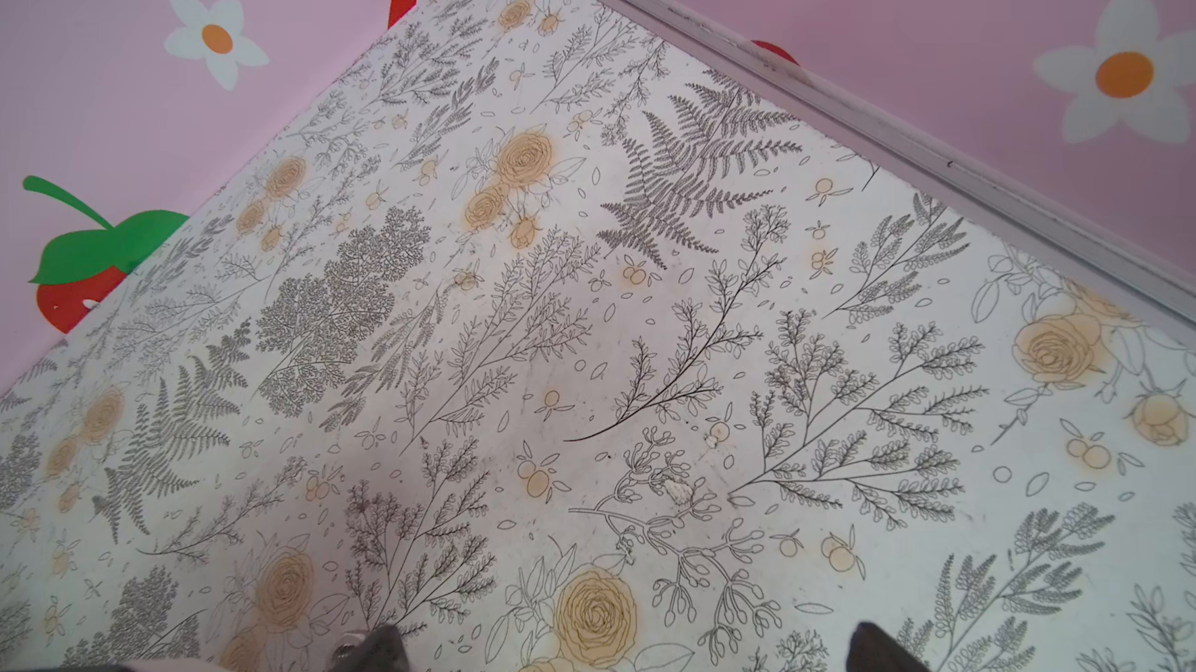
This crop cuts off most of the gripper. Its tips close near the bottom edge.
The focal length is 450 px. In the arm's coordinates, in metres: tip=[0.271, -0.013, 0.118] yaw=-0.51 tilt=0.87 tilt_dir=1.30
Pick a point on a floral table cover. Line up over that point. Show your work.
Floral table cover: at (564, 377)
Going straight down, the gripper lands at: (699, 621)
Error right in the image: about -0.067 m
Error up in the image: about 0.112 m
Image right, in the arm's axes = (cos(yaw), sin(yaw)) = (cos(-0.51), sin(-0.51)) = (0.873, -0.488)
Image up, in the arm's axes = (-sin(yaw), cos(yaw)) = (0.488, 0.873)
Move = error right * image right + error up * image up = -0.067 * (0.873, -0.488) + 0.112 * (0.488, 0.873) = (-0.004, 0.130) m
New position = tip + move = (0.271, -0.013) + (-0.004, 0.130) = (0.267, 0.117) m
Length of the move = sqrt((-0.004)^2 + 0.130^2) = 0.130 m
Lined up to begin with (within 0.02 m)? 0.130 >= 0.02, so no
